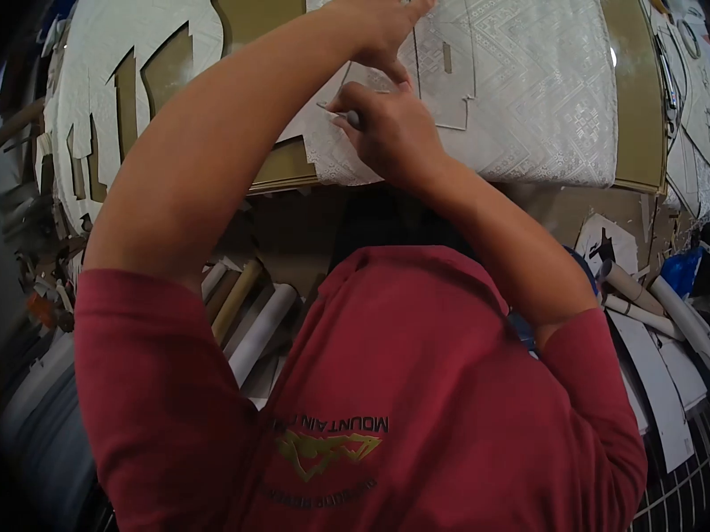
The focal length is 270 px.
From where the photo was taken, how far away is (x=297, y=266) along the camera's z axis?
1583 mm

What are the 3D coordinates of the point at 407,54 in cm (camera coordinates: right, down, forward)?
(5.6, -24.7, 24.2)

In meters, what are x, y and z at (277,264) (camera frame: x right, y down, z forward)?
(-0.460, -0.007, 1.574)

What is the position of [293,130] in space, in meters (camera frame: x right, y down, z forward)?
(-0.083, -0.178, 0.321)

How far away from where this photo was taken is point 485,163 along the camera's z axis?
28.2cm

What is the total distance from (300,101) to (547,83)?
298 mm

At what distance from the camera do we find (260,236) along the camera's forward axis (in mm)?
1476

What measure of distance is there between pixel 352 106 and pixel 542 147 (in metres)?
0.236

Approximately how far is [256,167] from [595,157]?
391mm

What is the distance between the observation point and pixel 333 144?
31.7 centimetres

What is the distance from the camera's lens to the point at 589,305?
0.654 ft

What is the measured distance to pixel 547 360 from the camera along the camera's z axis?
205 mm

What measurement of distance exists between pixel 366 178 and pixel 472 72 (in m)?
0.192

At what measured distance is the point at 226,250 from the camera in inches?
63.79

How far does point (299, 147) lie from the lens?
328 millimetres

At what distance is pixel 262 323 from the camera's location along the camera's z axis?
1.431 meters
